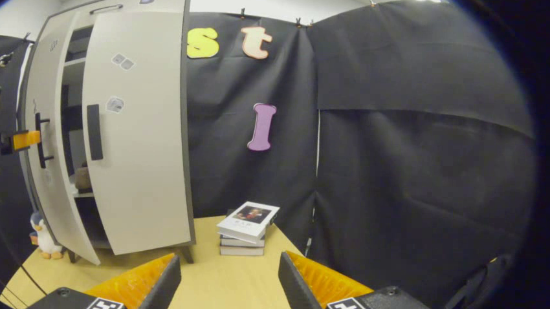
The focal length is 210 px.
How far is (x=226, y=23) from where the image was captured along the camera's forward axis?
1.012 m

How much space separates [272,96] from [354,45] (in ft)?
1.903

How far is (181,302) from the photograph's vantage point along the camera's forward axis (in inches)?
14.50

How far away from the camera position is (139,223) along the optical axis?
45.5 cm

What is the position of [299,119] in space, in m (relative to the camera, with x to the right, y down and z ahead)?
(0.145, -0.225, 1.176)

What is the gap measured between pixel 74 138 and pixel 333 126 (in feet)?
4.112

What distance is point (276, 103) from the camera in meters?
1.154

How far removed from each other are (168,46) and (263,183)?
3.047ft

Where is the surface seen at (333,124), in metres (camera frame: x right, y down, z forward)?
(0.326, -0.188, 1.095)

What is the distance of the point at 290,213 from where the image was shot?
1239 millimetres

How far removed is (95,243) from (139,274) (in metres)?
0.593

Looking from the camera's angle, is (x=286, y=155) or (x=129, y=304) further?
(x=286, y=155)

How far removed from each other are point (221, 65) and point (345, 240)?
1284 mm

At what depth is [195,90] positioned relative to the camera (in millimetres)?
976

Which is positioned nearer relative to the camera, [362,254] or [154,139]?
[154,139]

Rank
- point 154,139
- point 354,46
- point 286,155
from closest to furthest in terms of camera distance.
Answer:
point 154,139, point 354,46, point 286,155

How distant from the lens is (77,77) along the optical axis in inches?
17.16

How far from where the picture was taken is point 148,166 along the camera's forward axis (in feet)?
1.493

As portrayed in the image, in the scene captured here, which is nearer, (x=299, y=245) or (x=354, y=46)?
(x=354, y=46)

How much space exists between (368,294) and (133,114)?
55.2cm

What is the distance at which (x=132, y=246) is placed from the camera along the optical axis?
445 millimetres

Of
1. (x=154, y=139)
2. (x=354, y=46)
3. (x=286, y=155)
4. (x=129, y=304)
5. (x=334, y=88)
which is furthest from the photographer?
(x=286, y=155)

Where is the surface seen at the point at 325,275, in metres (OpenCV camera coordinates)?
(0.036, 0.080, 0.104)
